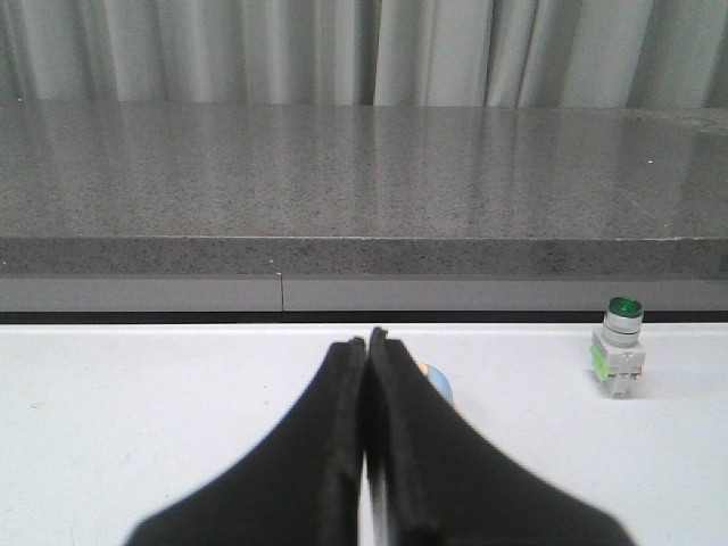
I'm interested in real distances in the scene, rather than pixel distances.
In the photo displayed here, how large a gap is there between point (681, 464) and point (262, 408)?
1.025 feet

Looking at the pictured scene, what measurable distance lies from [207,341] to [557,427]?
0.318 m

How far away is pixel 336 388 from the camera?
0.322ft

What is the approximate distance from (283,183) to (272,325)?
184 millimetres

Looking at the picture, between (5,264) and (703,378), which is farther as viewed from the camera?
(5,264)

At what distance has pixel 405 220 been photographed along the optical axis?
55.9 cm

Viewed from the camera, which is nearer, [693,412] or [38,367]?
[693,412]

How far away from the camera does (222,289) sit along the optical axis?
552 millimetres

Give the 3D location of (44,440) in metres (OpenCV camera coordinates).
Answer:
(-0.237, 0.143, 0.416)

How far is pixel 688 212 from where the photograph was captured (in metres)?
0.580

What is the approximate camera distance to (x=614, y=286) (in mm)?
553

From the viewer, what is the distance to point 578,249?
52.3 centimetres

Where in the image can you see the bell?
[438,383]

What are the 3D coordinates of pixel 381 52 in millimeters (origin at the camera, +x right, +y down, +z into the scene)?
(31, -367, 1054)

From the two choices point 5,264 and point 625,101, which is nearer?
point 5,264

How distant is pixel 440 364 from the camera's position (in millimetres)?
503

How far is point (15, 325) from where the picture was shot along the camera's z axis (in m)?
0.552

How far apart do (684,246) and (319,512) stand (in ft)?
1.811
